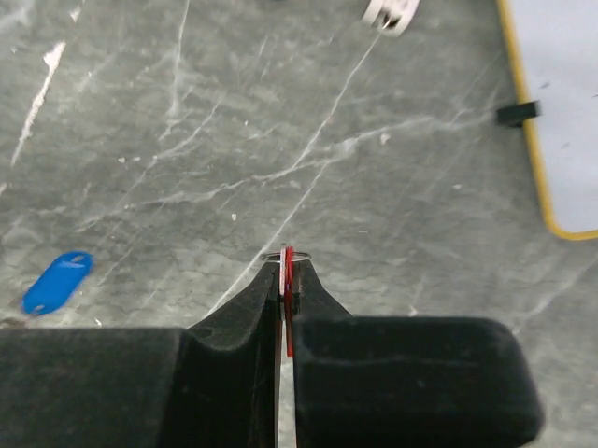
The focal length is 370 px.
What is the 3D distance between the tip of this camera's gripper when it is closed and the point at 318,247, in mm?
144

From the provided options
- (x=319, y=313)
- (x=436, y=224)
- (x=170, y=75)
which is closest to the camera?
(x=319, y=313)

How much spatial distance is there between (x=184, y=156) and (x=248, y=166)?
49 mm

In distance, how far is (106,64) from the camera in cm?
27.7

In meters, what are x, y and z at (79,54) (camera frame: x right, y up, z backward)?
(-0.171, 0.126, -0.274)

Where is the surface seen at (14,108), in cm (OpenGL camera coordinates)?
(-21.2, 8.2, -26.4)

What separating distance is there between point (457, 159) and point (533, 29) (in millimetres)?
120

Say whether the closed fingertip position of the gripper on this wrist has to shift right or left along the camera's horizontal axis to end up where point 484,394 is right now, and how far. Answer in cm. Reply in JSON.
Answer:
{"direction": "right", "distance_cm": 1.8}

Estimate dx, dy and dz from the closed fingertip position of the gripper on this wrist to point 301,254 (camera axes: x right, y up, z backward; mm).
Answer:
(-1, -9, -141)

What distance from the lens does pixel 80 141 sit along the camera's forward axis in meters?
0.270

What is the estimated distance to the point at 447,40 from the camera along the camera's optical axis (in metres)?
0.326

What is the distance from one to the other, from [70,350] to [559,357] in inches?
15.53

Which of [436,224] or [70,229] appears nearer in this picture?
[70,229]

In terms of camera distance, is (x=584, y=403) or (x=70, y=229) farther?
(x=584, y=403)

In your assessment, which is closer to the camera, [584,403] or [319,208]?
[319,208]

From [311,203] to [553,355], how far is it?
25.3 centimetres

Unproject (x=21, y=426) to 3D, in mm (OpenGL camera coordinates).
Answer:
(-23, -16, -29)

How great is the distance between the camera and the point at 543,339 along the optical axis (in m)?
0.321

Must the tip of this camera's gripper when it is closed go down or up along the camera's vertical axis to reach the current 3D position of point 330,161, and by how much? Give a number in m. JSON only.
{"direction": "up", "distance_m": 0.066}

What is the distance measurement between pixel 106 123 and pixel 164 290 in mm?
133

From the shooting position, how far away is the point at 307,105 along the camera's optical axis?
30.1 centimetres

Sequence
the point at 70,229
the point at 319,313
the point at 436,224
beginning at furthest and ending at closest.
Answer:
the point at 436,224, the point at 70,229, the point at 319,313

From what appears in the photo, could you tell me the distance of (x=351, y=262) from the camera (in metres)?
0.297

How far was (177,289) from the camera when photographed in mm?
273

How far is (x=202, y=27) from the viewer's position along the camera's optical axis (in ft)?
0.956

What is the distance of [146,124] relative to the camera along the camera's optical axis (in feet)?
0.914

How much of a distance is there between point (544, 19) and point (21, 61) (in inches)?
16.04
